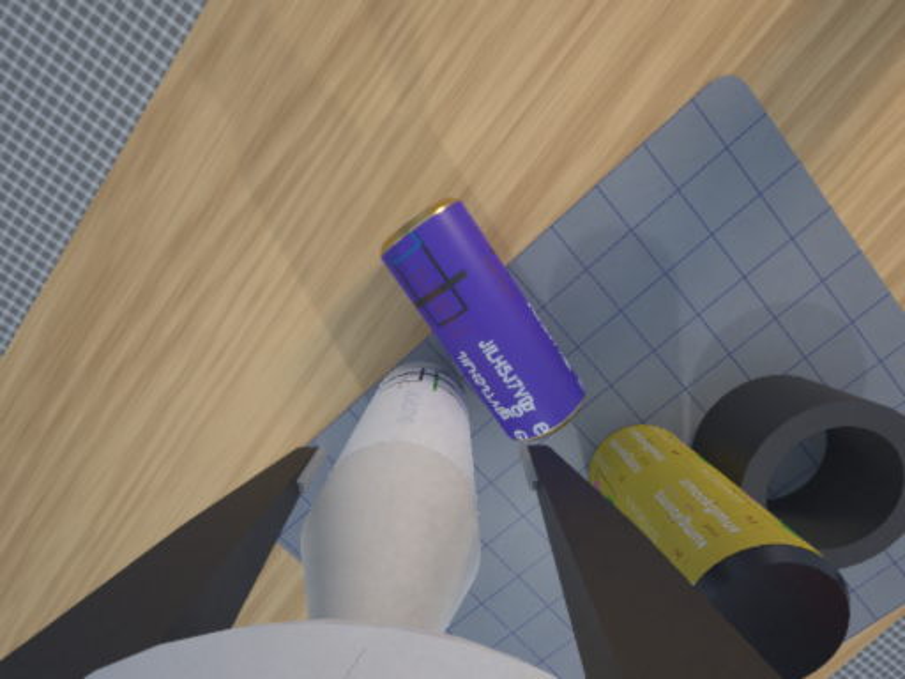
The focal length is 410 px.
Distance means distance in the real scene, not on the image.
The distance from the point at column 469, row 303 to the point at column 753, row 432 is 17.9 centimetres.
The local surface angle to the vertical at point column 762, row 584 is 90°.
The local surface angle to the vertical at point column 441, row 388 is 0°.
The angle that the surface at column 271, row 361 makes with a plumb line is 90°.
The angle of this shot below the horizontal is 78°.
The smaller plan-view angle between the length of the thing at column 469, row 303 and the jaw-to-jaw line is 56°.
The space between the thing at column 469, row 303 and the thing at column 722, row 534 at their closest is 4.6 centimetres.
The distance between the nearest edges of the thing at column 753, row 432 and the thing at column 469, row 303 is 9.4 centimetres.
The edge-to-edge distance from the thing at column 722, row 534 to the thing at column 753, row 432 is 0.5 centimetres.
